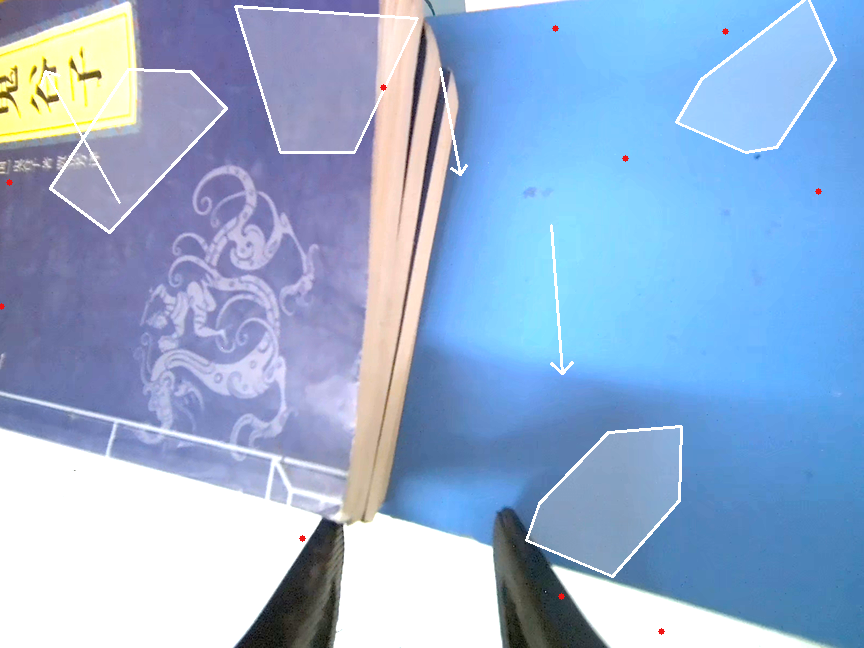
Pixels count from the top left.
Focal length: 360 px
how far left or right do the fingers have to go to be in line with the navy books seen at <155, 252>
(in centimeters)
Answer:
7.1 cm left, approximately.
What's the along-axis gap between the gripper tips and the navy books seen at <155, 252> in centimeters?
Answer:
The navy books seen at <155, 252> is 3.6 cm ahead.
